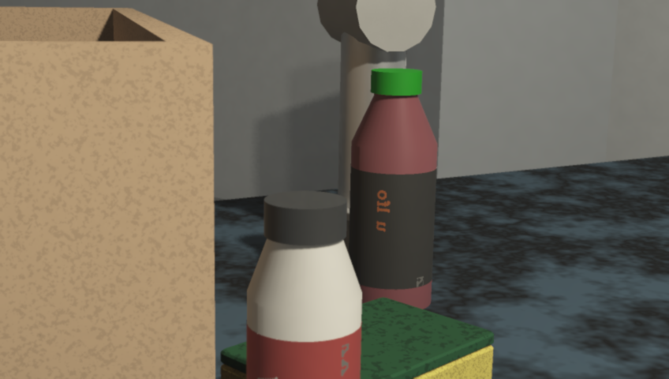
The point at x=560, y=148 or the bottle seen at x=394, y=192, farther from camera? The point at x=560, y=148.
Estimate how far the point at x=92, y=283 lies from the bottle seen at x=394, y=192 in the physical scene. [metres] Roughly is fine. 0.26 m.
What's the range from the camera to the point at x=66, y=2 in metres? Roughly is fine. 4.02 m.
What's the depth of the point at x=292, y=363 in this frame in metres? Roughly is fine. 0.34 m.
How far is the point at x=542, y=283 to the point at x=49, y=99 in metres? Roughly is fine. 0.41 m.
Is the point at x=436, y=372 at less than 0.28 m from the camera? Nope.
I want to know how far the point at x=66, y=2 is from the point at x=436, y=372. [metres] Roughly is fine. 3.88 m.
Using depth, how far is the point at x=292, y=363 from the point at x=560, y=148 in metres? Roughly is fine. 1.80 m.
